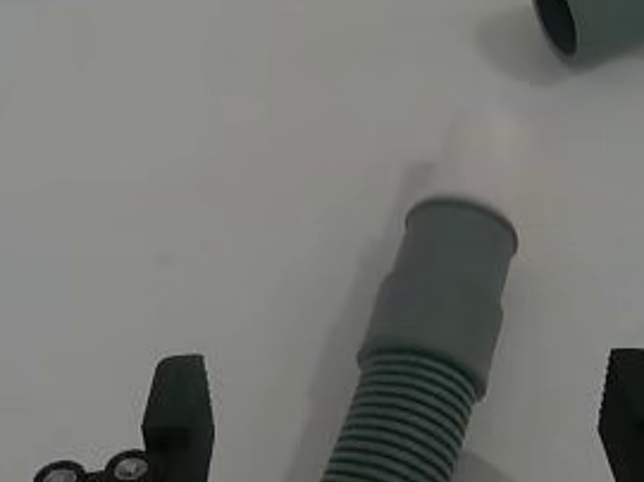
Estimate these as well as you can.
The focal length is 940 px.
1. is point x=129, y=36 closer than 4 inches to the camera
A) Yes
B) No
B)
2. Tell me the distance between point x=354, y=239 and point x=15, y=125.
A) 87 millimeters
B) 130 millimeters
A)
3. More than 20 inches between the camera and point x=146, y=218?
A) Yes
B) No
B)
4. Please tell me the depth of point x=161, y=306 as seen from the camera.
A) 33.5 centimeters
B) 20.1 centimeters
B)
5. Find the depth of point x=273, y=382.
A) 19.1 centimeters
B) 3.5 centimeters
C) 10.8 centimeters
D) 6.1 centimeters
A)
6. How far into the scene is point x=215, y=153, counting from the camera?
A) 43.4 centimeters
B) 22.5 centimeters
B)
